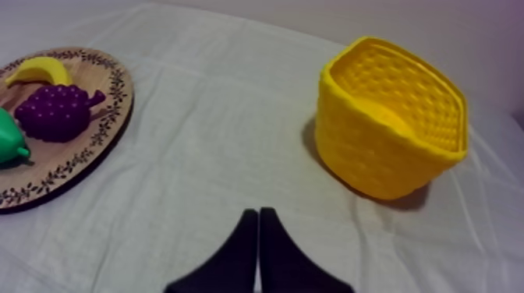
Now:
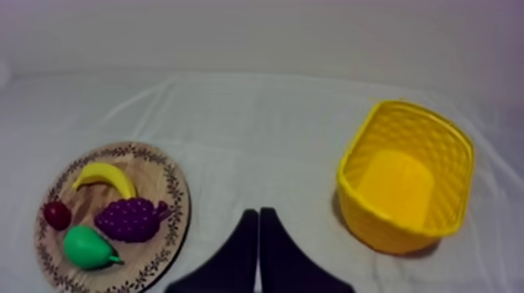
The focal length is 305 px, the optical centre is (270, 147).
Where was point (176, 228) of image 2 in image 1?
[108, 128]
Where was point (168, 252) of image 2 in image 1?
[91, 152]
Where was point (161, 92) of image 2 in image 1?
[126, 16]
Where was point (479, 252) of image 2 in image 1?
[469, 218]
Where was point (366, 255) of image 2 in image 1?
[343, 196]
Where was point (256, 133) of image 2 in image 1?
[221, 60]
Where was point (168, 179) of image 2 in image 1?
[113, 82]
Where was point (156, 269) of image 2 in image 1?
[70, 170]
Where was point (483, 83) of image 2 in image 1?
[461, 70]
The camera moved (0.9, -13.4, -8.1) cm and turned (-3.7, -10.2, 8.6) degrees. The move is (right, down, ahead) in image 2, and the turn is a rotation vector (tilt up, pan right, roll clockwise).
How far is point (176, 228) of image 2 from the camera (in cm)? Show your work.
Same point in image 1: (108, 128)
Lens distortion: too large to triangulate
Estimated depth ≈ 40.8 cm
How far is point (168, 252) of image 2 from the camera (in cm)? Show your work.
Same point in image 1: (91, 152)
Lens distortion: too large to triangulate
Estimated depth ≈ 38.5 cm
